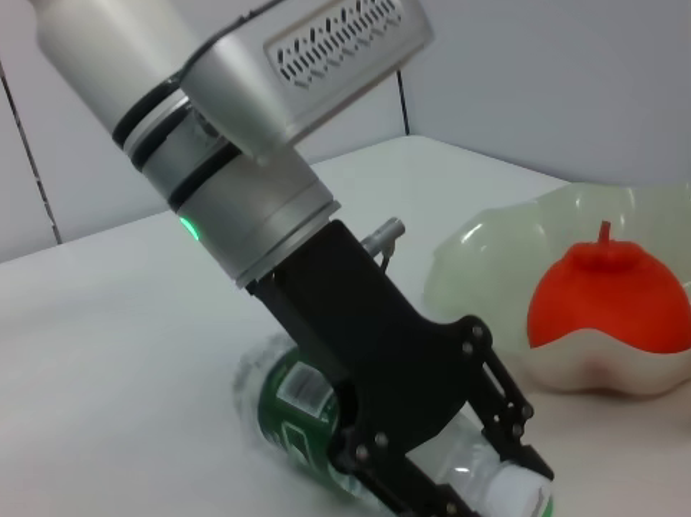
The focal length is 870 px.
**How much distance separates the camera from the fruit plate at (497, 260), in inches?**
23.1 in.

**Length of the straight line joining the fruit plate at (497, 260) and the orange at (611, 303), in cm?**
12.9 cm.

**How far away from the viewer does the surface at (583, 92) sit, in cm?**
73.6 cm.

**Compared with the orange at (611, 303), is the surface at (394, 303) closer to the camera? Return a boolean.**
True

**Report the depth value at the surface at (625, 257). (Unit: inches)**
18.9 in.

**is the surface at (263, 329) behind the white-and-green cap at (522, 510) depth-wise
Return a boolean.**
True

